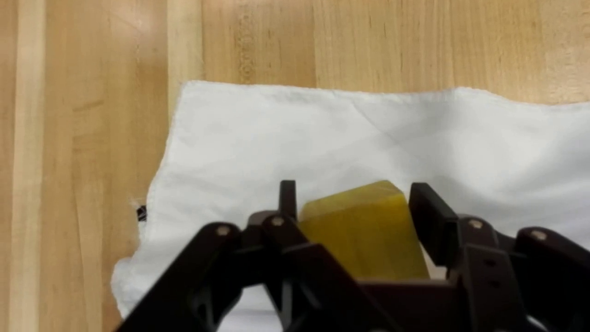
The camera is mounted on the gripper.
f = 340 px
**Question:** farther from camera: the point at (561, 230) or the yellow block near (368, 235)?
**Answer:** the point at (561, 230)

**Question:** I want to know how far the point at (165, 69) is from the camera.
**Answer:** roughly 244 mm

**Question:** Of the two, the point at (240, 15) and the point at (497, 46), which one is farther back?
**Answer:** the point at (240, 15)

